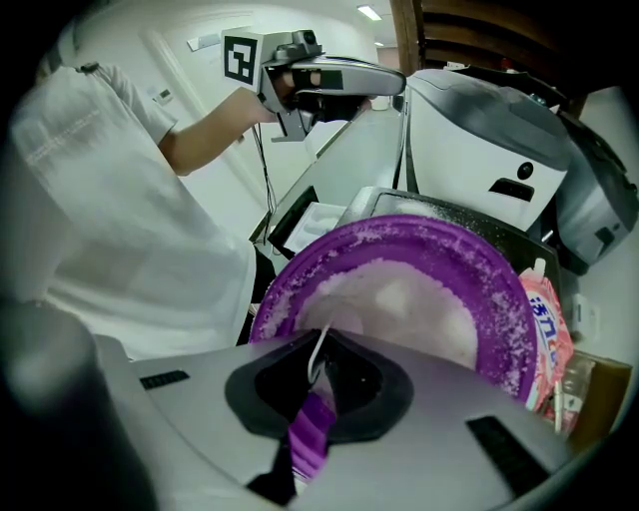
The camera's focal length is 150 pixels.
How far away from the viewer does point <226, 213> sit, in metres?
I'd estimate 1.250 m.

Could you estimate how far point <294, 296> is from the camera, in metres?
It's 0.104 m away.

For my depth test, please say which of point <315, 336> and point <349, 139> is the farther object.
The more distant is point <349, 139>.

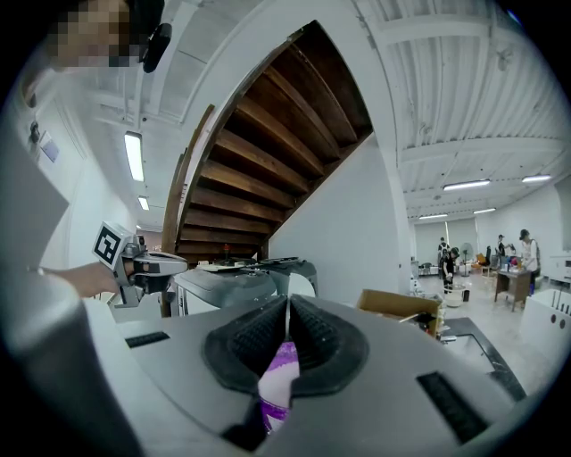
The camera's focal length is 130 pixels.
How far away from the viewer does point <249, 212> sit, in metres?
I'd estimate 1.463 m.

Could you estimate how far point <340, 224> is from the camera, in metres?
It's 1.400 m away.

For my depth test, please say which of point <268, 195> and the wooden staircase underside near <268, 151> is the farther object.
The more distant is point <268, 195>.

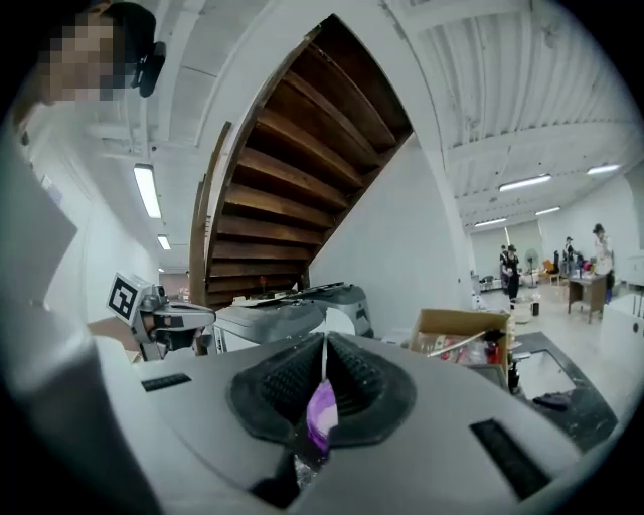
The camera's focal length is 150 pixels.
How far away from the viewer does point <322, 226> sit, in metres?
I'd estimate 1.672 m.

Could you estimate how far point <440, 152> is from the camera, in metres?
It's 1.214 m away.

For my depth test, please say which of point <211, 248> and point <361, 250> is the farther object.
The more distant is point <361, 250>.

